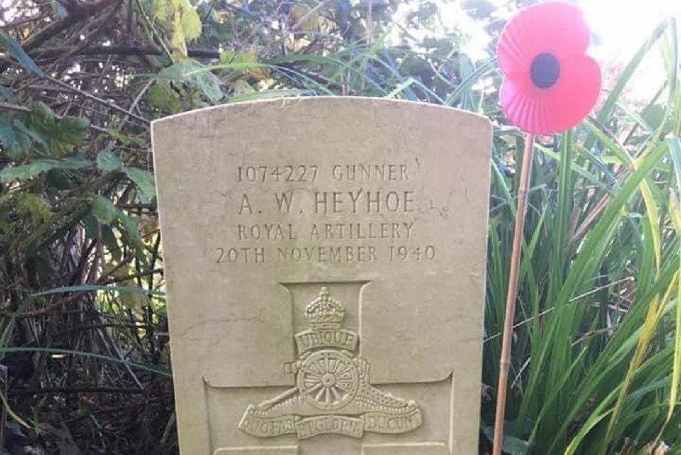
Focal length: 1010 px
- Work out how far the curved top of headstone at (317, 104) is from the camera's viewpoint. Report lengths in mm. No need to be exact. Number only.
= 1098
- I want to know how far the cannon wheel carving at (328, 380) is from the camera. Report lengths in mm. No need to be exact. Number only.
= 1179
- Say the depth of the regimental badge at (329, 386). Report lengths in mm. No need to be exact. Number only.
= 1180
